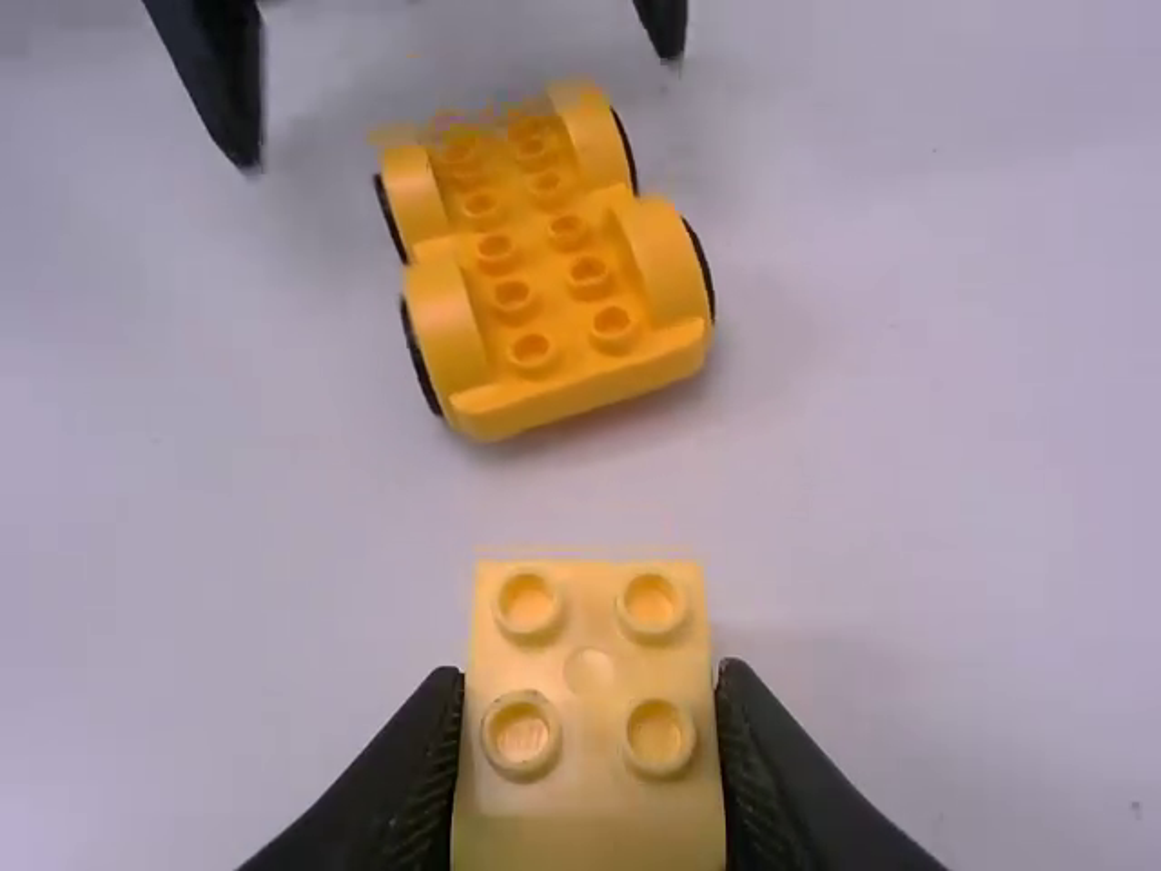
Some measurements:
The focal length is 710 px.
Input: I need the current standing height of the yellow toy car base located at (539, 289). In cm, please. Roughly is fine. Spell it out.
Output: three centimetres
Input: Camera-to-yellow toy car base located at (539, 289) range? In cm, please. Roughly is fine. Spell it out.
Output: fifteen centimetres
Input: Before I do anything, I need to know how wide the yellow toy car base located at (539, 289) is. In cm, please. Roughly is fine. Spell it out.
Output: six centimetres
